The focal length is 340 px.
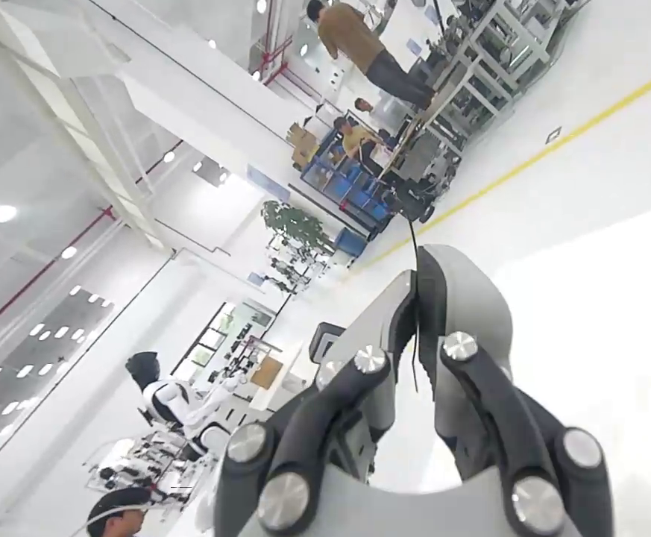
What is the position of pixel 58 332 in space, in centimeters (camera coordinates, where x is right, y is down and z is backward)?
(-383.6, 96.6, -631.5)

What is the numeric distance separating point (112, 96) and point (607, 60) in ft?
20.104

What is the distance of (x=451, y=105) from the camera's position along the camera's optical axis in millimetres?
3568

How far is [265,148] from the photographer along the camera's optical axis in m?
5.148

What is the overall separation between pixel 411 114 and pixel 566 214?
2810 millimetres

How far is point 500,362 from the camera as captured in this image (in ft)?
0.274

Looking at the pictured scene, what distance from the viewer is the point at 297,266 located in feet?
22.551

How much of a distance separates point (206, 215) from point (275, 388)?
211.26 inches

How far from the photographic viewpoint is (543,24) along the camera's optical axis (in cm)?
294.8

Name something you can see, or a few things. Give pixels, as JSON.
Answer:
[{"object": "thin black plastic zip tie", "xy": [412, 232]}]

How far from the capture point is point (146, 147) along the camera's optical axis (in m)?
6.637

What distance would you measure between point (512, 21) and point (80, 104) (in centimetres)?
517.7

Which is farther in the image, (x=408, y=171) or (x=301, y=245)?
(x=301, y=245)

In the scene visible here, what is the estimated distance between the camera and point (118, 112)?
5.828 metres

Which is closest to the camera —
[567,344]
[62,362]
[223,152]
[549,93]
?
[567,344]

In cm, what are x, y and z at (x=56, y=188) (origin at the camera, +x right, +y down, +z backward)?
(-370.4, -116.6, -604.1)

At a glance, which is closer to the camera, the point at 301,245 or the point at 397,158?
the point at 397,158

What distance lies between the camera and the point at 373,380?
0.263 feet
